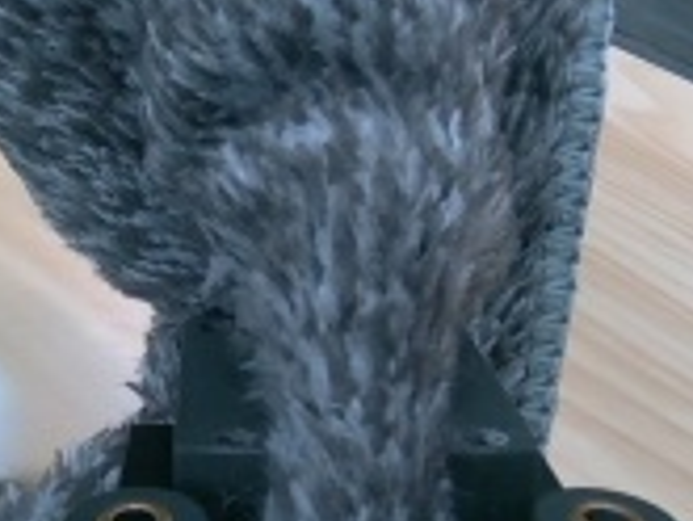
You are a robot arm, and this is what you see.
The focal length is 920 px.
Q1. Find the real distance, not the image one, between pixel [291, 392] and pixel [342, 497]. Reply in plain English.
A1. Approximately 10 millimeters.

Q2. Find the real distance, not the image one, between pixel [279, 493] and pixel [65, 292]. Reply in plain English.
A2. Approximately 249 millimeters.

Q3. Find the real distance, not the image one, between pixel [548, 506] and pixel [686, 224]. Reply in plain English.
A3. Approximately 260 millimeters.

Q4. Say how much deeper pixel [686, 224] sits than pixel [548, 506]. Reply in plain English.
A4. 240 millimeters behind.

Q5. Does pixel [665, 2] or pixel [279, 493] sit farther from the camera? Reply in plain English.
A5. I think pixel [665, 2].

